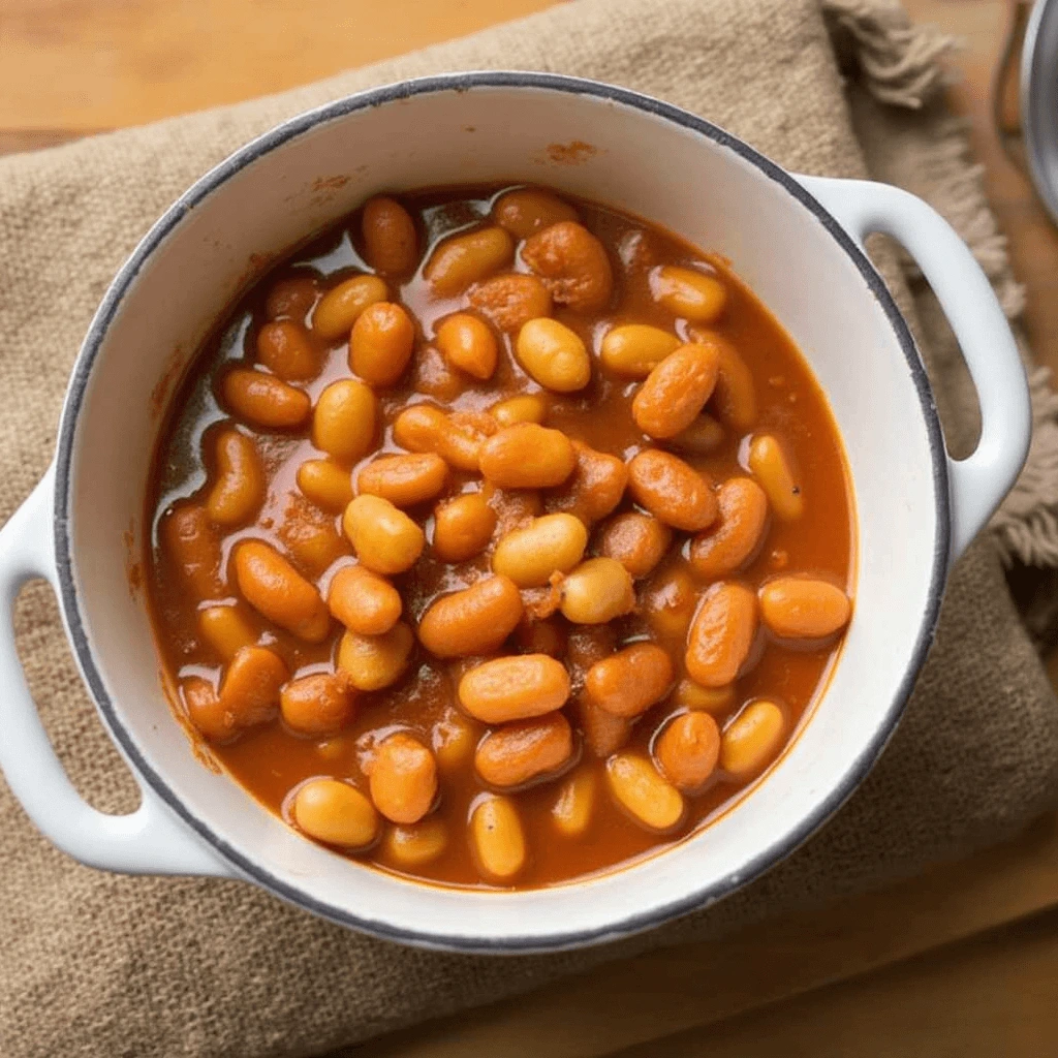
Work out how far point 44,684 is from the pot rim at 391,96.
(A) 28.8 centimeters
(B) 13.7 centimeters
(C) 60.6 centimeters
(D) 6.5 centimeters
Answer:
B
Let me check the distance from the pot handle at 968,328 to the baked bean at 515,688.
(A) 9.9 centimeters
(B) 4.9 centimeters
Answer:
A
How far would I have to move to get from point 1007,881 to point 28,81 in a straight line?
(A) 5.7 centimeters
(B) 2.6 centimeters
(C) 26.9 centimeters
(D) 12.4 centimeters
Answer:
C
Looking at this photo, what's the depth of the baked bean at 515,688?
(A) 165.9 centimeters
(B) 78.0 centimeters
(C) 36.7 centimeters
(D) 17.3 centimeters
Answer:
C
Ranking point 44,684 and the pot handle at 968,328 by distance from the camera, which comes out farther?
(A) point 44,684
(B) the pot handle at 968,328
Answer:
A
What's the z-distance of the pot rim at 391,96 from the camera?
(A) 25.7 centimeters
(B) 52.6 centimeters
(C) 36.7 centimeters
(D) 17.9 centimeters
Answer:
C
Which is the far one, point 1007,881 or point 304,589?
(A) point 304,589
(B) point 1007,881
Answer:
B
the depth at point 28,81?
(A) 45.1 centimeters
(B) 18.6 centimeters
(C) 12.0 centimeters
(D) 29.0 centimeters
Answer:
A
